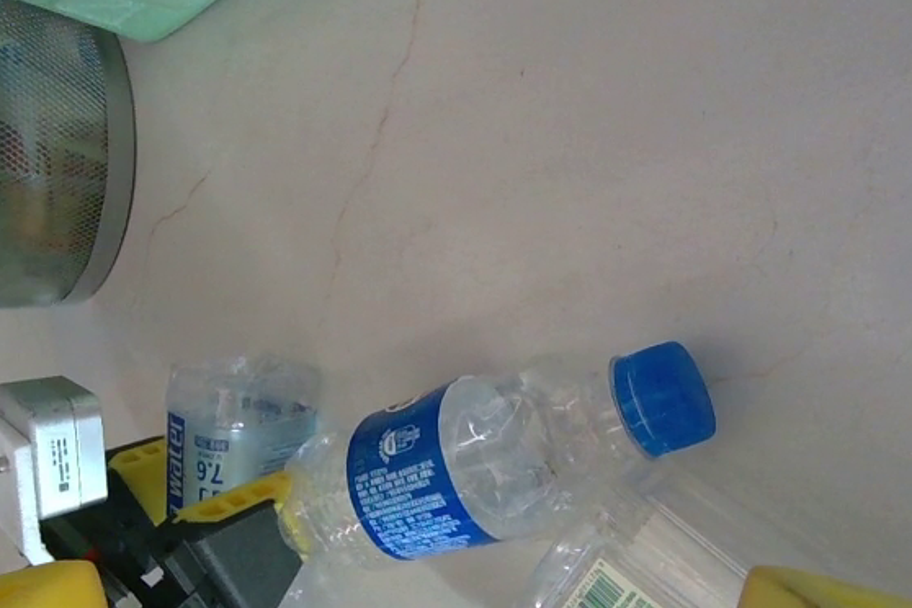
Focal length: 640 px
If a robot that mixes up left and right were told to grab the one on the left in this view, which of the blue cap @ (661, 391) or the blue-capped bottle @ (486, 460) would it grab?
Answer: the blue cap
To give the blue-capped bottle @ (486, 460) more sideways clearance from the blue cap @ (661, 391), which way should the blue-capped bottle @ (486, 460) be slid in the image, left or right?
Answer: left
